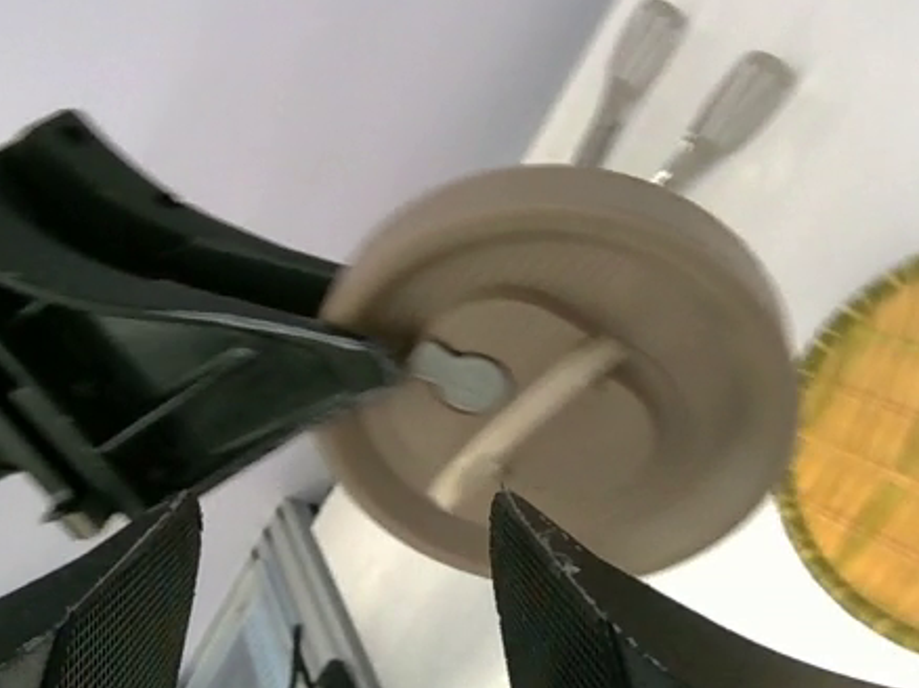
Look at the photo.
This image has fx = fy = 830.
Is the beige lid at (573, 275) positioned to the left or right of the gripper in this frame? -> right
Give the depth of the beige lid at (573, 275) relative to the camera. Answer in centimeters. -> 17.8
